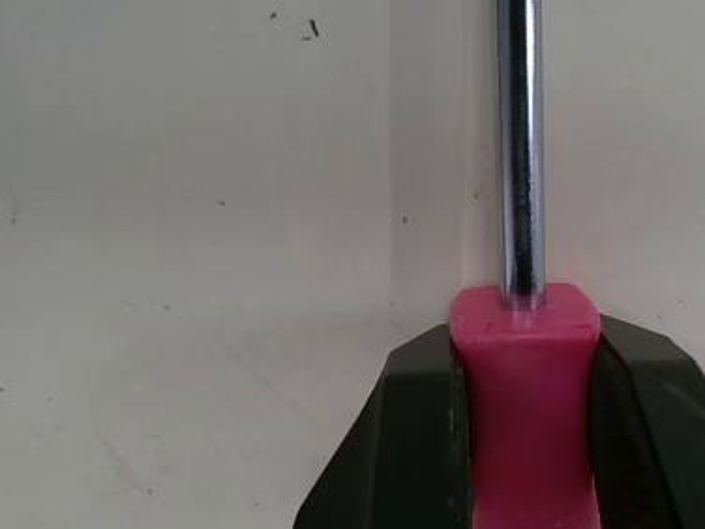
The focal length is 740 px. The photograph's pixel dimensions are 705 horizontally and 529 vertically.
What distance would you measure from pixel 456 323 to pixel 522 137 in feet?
0.079

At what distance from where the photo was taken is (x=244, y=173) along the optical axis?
9.9 cm

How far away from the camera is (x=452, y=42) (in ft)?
0.295

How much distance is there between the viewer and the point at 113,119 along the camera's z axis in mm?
100

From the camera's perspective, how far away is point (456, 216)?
97 millimetres

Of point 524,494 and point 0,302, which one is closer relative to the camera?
point 524,494

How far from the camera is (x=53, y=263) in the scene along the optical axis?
107mm

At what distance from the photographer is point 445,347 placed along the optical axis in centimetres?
8.5

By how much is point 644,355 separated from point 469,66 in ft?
0.134

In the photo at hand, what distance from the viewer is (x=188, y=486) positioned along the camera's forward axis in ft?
0.386

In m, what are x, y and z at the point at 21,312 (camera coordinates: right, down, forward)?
(-0.046, 0.007, 0.111)

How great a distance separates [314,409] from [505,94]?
0.174 feet

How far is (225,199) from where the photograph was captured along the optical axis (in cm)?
10.1

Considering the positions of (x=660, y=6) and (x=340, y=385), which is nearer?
(x=660, y=6)

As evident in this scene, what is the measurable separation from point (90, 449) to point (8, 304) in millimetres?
25

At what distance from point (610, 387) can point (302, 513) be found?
0.114 feet

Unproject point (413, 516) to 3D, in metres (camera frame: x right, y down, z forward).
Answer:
(0.005, 0.022, 0.064)

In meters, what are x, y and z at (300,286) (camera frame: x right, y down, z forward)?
(-0.007, 0.003, 0.104)

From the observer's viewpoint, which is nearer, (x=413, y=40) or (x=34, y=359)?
(x=413, y=40)

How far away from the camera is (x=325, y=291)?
0.339 feet

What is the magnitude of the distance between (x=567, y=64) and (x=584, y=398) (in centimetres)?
4.1
